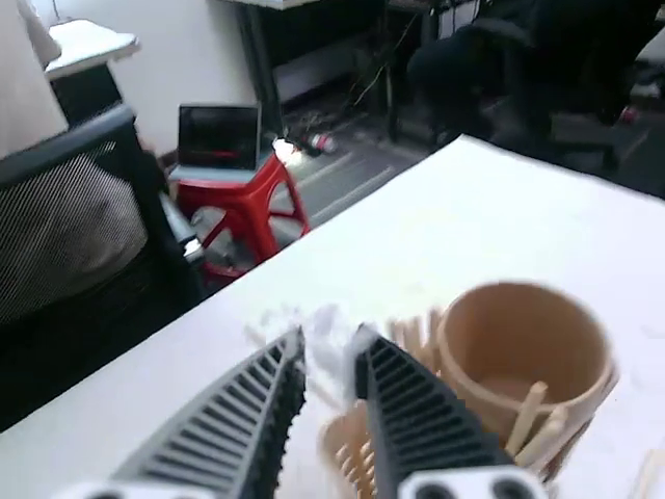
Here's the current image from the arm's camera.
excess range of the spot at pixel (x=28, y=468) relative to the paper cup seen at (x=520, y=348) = 0.5 feet
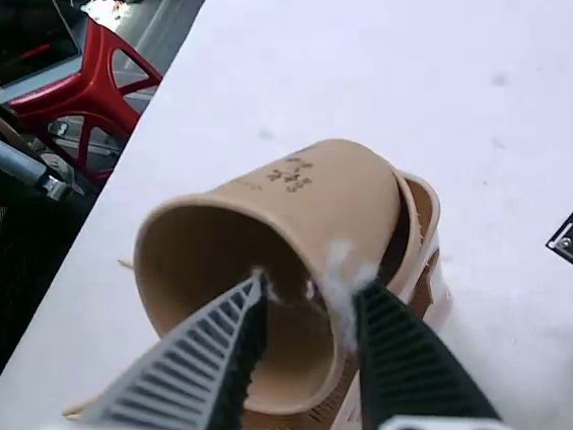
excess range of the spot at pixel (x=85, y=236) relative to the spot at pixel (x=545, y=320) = 0.6 feet
